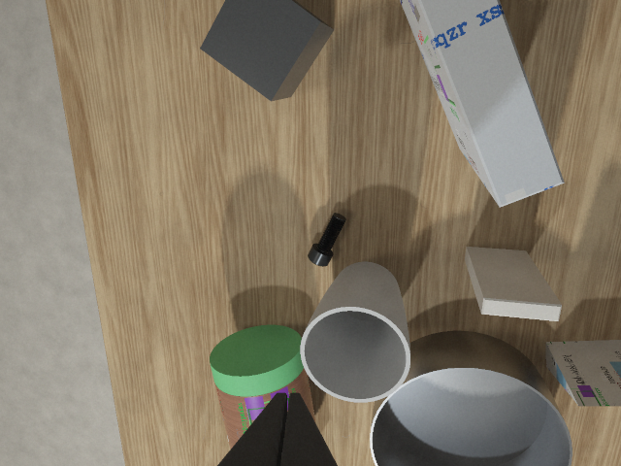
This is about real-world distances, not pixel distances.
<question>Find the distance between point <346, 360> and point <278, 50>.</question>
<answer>About 7.3 inches</answer>
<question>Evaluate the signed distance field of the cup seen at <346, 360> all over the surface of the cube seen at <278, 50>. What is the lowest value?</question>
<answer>About 4.4 inches</answer>
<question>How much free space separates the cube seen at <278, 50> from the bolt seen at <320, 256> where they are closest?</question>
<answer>About 3.1 inches</answer>
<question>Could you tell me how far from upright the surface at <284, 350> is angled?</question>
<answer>About 0 degrees</answer>
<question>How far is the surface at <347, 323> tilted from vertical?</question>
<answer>About 7 degrees</answer>
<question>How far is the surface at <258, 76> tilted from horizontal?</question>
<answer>About 0 degrees</answer>
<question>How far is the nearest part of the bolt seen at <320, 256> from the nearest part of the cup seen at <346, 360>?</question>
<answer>About 0.4 inches</answer>
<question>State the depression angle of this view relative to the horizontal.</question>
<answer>About 68 degrees</answer>
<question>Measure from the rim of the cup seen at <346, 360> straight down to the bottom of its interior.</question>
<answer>About 3.0 inches</answer>
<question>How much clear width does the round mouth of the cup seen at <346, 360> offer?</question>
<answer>About 2.2 inches</answer>
